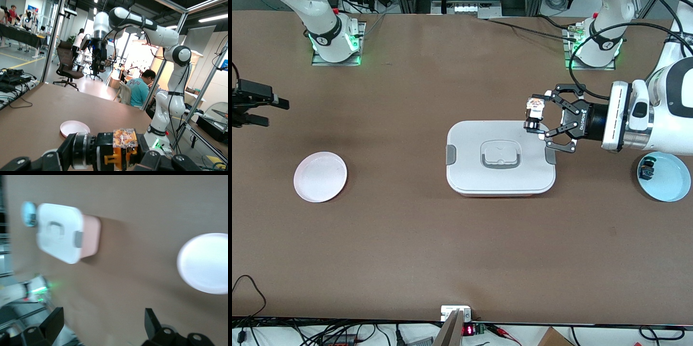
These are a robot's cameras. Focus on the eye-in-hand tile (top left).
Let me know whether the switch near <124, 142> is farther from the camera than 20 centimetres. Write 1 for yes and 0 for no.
0
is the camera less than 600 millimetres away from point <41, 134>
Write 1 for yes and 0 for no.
0
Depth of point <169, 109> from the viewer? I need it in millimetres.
876
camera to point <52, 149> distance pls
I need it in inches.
26.2
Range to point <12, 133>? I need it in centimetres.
67.6
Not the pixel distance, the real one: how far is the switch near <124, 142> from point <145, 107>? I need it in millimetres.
1569
